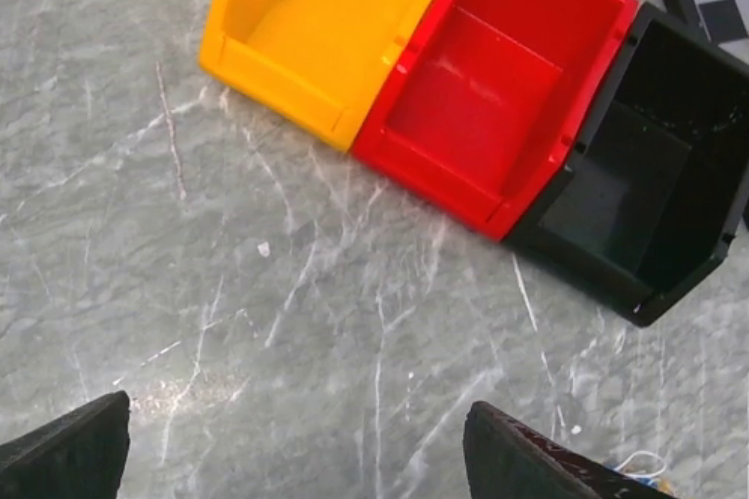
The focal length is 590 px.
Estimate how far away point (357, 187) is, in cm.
42.9
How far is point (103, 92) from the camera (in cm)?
41.5
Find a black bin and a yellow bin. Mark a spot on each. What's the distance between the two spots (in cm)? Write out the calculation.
Black bin: pixel (636, 218), depth: about 45.2 cm
Yellow bin: pixel (306, 42), depth: about 43.9 cm
Difference in the image plane: about 28.6 cm
Depth difference = 45.2 - 43.9 = 1.3 cm
Distance = sqrt(difference in the image plane^2 + depth difference^2) = sqrt(28.6^2 + 1.3^2) = 28.6 cm
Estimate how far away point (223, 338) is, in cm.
40.0
